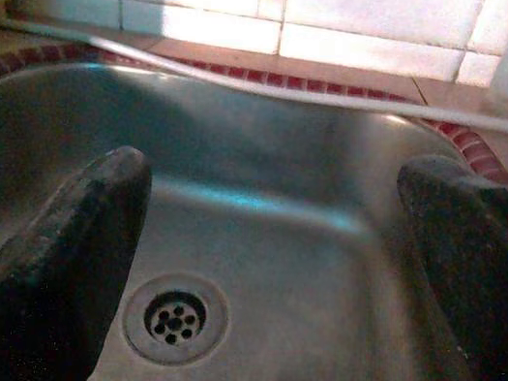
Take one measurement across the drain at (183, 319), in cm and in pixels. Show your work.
Real span ≈ 8.2 cm
Endpoints: (124, 319), (225, 319)
Span in the image = 225 - 124 = 101 px
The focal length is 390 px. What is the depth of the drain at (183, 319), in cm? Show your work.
Distance = focal length × real span / span in the image = 390 × 8.2 / 101 = 31.7 cm
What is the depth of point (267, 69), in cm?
40.0
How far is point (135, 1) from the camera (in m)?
0.45
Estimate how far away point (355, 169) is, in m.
0.37
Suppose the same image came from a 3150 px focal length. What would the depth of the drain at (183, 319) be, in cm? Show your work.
Distance = focal length × real span / span in the image = 3150 × 8.2 / 101 = 255.7 cm
